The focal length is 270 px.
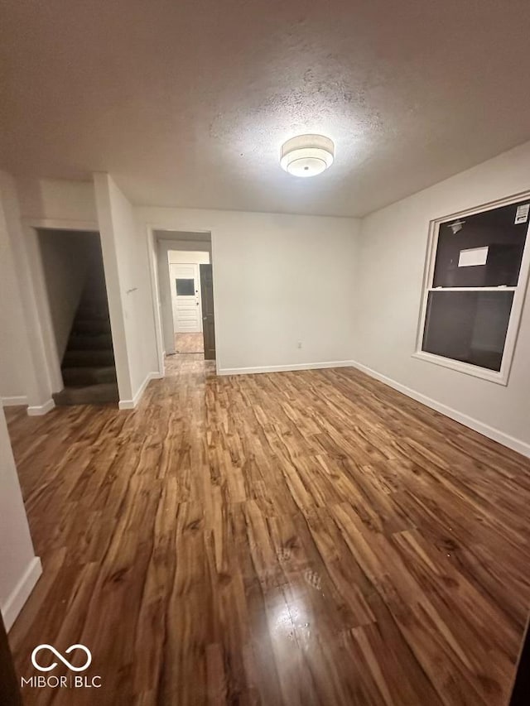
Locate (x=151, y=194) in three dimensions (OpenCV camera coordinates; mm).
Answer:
(-1380, -1941, 3307)

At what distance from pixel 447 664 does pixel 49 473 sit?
2546 mm

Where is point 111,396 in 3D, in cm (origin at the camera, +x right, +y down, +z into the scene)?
(-194, 54, 342)

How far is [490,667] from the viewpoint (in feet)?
3.22

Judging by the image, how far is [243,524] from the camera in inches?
63.0

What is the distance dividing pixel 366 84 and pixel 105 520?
2961 millimetres

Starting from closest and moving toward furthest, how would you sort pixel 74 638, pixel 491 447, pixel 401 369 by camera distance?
pixel 74 638
pixel 491 447
pixel 401 369

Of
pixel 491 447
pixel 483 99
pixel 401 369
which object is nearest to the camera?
pixel 483 99

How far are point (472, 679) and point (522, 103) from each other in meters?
2.93

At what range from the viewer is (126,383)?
3184 mm

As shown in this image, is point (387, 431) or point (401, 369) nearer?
point (387, 431)

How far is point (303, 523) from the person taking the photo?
1609mm

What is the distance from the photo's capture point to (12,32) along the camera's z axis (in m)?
1.22

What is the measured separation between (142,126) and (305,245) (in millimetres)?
2826

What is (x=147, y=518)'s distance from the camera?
1641 mm

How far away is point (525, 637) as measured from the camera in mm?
507

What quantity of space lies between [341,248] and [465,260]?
1.96m

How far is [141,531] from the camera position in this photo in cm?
155

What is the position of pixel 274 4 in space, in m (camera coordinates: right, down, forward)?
(0.04, -1.45, 1.12)

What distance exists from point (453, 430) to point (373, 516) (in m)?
1.59

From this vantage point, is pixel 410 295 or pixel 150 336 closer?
pixel 410 295

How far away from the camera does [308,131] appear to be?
6.53 ft

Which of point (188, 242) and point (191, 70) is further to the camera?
point (188, 242)
